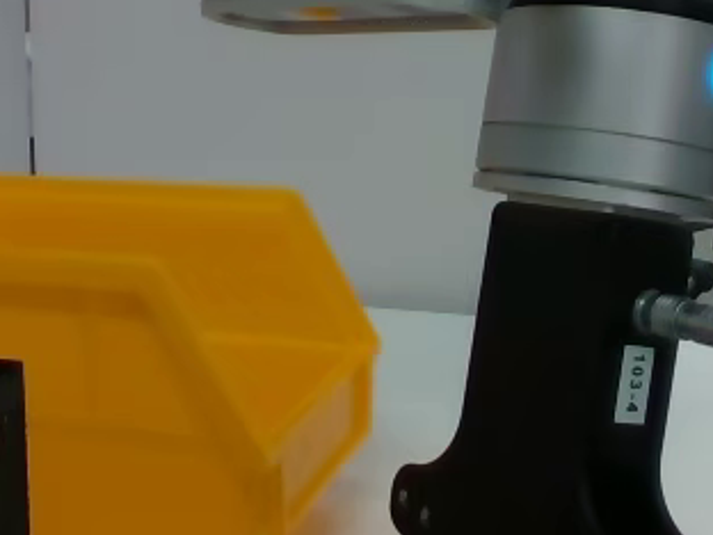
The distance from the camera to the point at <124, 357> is 43.3cm.
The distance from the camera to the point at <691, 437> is 63.2cm.
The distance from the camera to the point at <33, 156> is 90.4cm.
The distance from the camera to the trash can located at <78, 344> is 43.7cm.
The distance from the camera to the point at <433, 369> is 73.2cm.
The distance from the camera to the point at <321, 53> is 85.1cm.
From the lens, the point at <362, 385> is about 53.5cm away.
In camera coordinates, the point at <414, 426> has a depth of 64.3cm.
